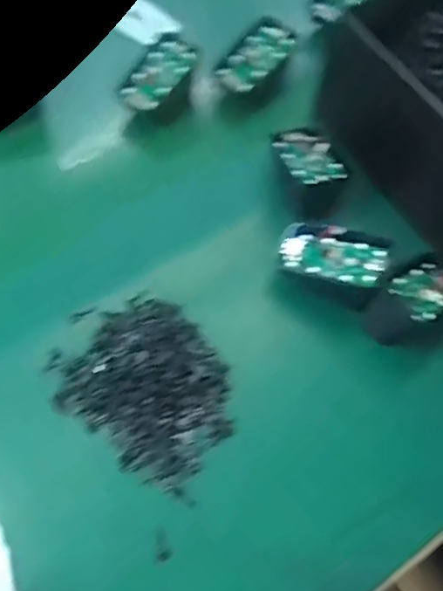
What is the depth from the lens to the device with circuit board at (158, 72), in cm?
44.0
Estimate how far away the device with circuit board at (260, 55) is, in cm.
45.0
